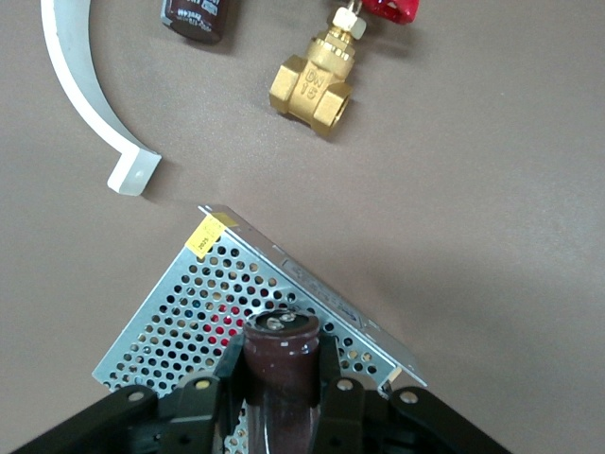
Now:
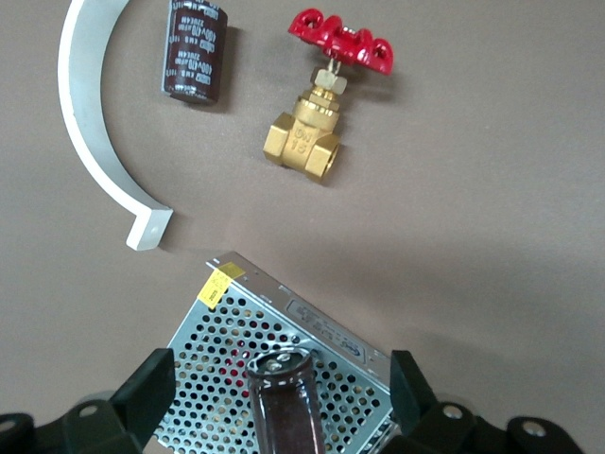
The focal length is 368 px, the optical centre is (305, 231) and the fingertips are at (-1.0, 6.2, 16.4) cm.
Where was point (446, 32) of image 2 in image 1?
out of view
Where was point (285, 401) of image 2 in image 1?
[284, 364]
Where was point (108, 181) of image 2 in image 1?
[92, 112]
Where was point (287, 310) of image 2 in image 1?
[283, 266]
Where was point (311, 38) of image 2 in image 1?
out of view
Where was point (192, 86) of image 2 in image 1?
[197, 13]
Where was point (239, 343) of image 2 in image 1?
[228, 298]
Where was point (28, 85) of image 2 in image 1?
out of view
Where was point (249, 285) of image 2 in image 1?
[243, 236]
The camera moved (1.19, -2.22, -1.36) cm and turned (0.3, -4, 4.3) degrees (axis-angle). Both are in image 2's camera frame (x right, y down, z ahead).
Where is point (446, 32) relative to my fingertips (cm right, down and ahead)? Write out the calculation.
Same point in image 1: out of view, so can't triangulate
Estimated depth ≈ 18.9 cm
Right of the camera = (x - centre x) × depth / focal length = (446 - 305) × 18.9 / 368 = 7.2 cm
Down from the camera = (y - centre y) × depth / focal length = (32 - 231) × 18.9 / 368 = -10.2 cm
Offset = (right, down, depth) - fingertips = (7.2, -10.2, 18.9) - (-1.0, 6.2, 16.4) = (8.2, -16.4, 2.5) cm
Between the fingers? no
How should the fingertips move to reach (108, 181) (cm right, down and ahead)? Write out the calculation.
Same point in image 1: (92, 112)
Lens distortion: small
Without the rotation = (92, 112) rotated by (-0.3, 4, -4.3) degrees = (118, 133)
Shift in y = 133 - 181 = -48 px
Pixels from centre = 133 - 231 = -98 px
Depth = (focal length × move down - pixels from centre × move ahead) / shift = (368 × (-2.22) - (-98) × (-1.36)) / (-48) = (-816.96 - 133.28) / (-48) = -950.24 / (-48) = 19.8 cm
Right of the camera = (x - centre x) × depth / focal length = (108 - 305) × 19.8 / 368 = -10.6 cm
Down from the camera = (y - centre y) × depth / focal length = (181 - 231) × 19.8 / 368 = -2.7 cm
Offset = (right, down, depth) - fingertips = (-10.6, -2.7, 19.8) - (-1.0, 6.2, 16.4) = (-9.6, -8.9, 3.4) cm
Between the fingers? no
